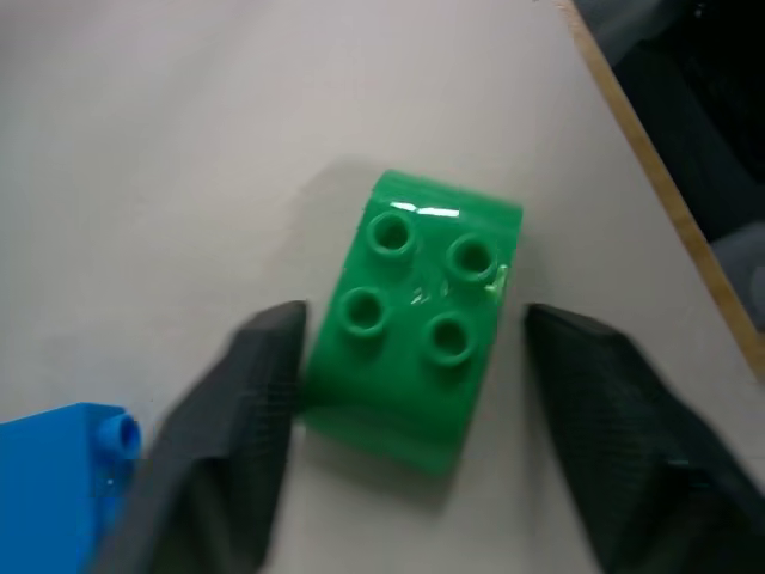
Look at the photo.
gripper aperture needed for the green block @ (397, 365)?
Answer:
3.0 centimeters
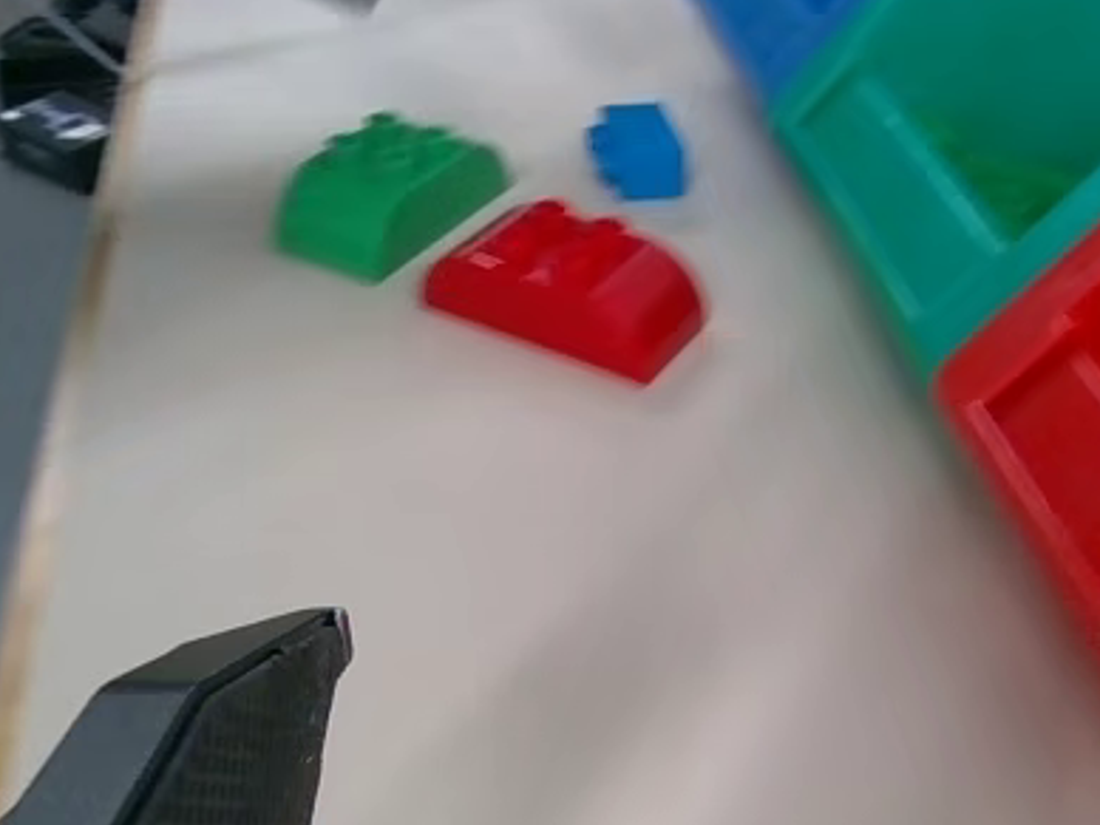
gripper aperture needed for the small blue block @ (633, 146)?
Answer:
2.6 centimeters
